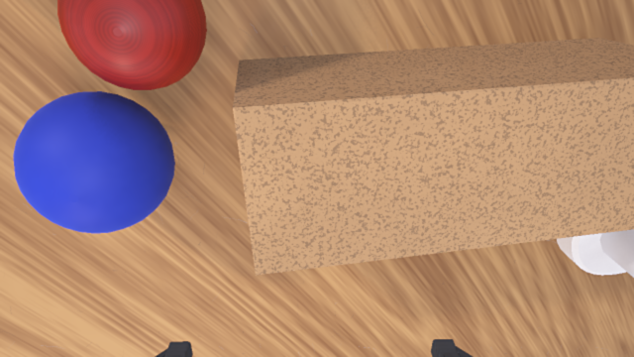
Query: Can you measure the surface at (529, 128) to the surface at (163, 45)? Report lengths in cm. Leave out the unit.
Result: 14.7
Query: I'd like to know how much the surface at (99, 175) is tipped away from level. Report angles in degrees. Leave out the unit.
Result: 23
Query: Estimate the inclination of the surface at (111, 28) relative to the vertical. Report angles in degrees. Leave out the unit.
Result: 83
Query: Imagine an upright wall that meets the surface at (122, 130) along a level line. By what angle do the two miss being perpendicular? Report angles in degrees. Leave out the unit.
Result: 62
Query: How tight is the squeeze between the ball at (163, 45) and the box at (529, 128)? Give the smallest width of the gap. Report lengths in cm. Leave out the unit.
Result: 1.8
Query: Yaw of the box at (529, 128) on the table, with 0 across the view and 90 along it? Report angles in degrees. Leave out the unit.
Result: 2
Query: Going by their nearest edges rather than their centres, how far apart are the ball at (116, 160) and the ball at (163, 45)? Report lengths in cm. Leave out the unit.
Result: 0.7
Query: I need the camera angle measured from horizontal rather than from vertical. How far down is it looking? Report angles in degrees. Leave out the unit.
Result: 61
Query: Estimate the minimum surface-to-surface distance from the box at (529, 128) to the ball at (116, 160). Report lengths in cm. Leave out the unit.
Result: 3.6
